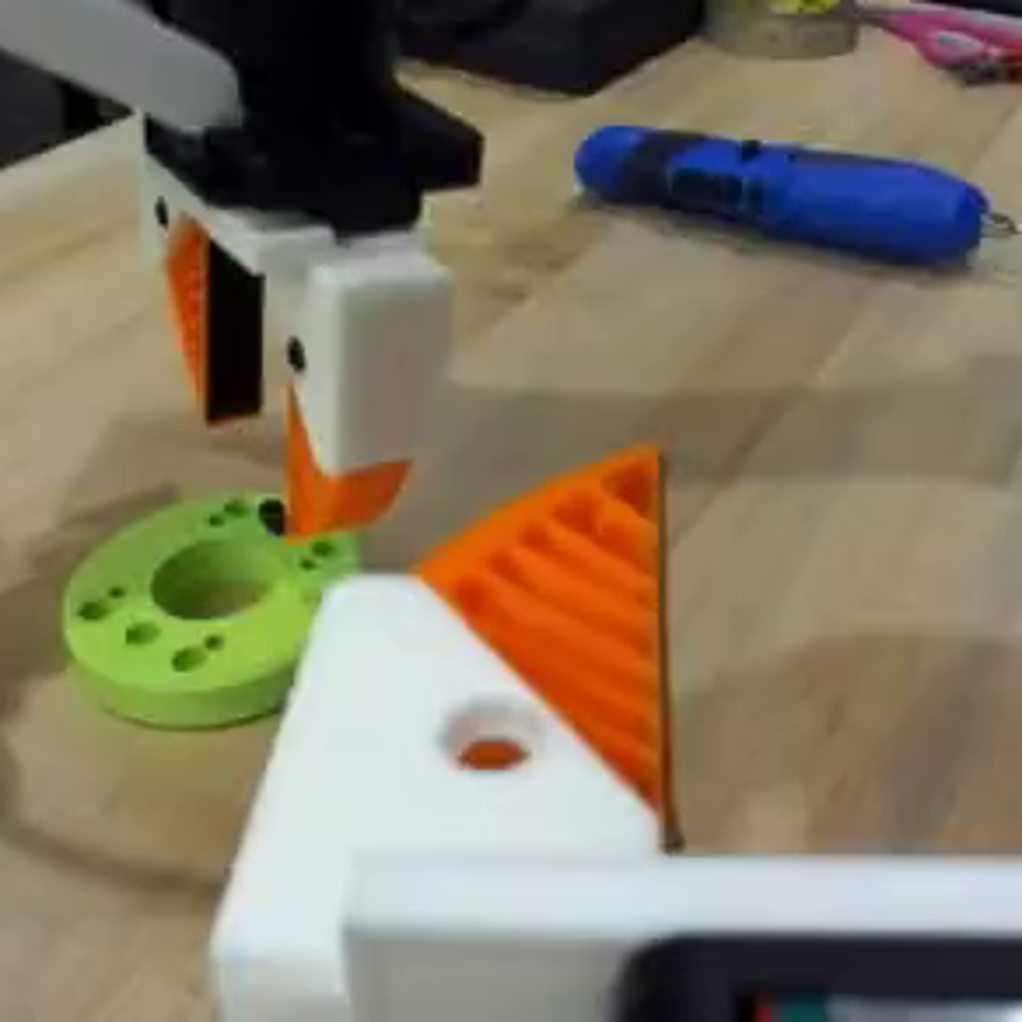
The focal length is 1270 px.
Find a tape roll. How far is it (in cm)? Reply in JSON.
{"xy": [782, 15], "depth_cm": 85.4}
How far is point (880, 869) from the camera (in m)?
0.107
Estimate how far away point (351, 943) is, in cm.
10.5
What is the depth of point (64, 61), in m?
0.278
